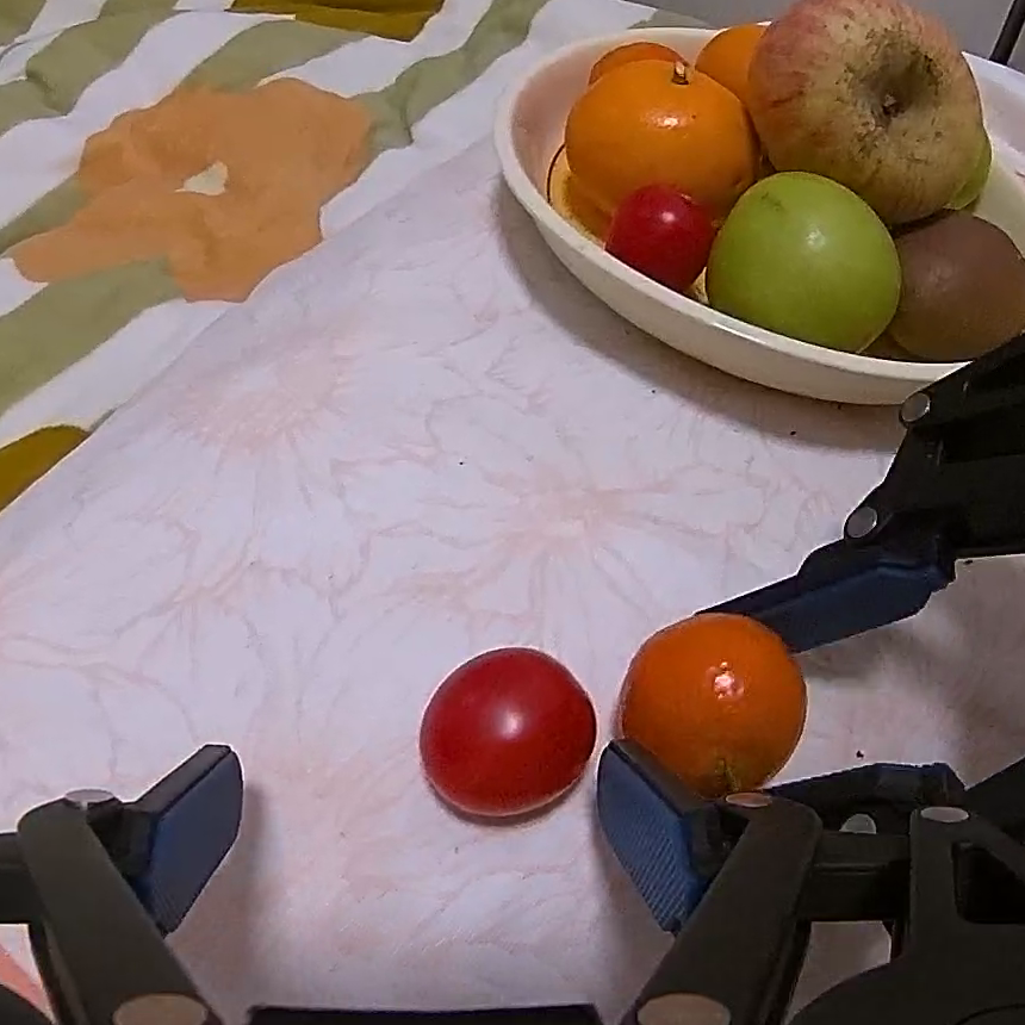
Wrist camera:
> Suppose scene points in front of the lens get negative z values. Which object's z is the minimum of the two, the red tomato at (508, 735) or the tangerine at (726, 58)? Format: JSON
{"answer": "the tangerine"}
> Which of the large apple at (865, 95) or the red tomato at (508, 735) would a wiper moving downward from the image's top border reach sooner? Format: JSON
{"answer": "the large apple"}
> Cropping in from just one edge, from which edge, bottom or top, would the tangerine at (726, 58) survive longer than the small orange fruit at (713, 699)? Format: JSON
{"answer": "bottom"}
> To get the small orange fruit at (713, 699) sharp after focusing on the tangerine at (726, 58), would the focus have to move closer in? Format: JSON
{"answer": "yes"}
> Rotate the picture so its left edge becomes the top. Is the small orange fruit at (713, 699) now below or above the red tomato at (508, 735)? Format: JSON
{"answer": "below"}
